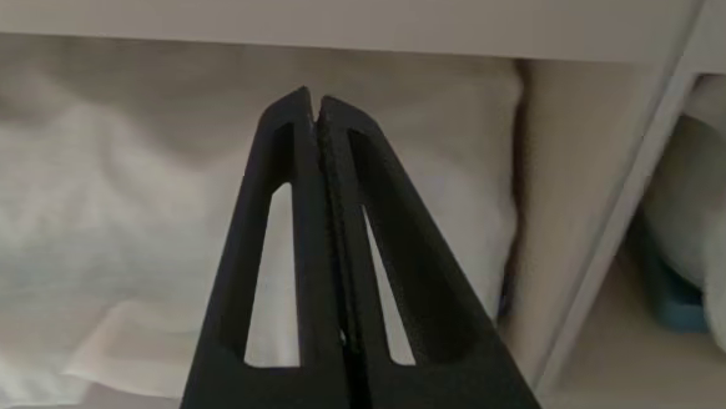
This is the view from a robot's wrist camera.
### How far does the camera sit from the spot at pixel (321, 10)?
504 mm

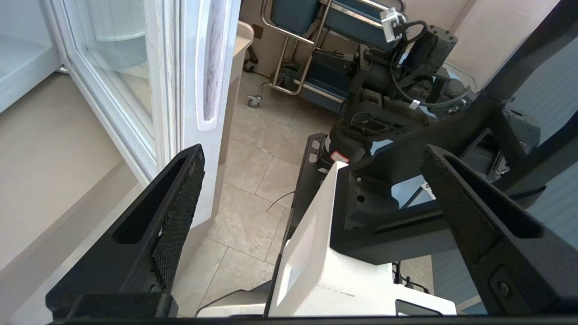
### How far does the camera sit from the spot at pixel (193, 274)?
1211 mm

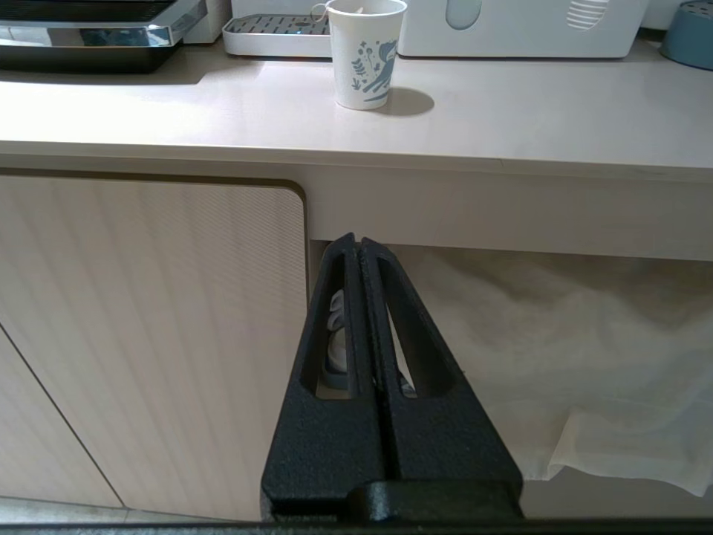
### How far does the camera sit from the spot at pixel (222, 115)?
469 mm

